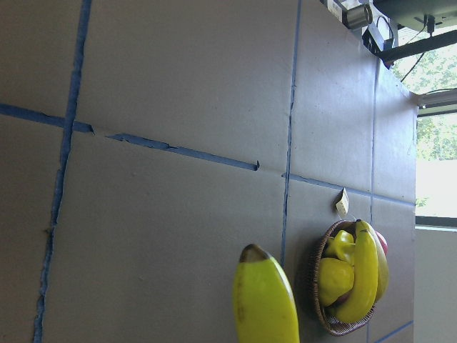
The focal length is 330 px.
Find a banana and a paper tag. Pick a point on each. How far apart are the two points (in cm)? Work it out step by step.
Banana: pixel (354, 309), depth ≈ 60.4 cm
Paper tag: pixel (343, 204), depth ≈ 75.9 cm
Difference in the image plane ≈ 18.0 cm
Depth difference = 75.9 - 60.4 = 15.5 cm
Straight-line distance = √(difference in the image plane² + depth difference²) = √(18.0² + 15.5²) = 23.8 cm
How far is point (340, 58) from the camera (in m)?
0.79
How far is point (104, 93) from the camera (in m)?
0.37
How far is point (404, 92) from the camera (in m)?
1.13
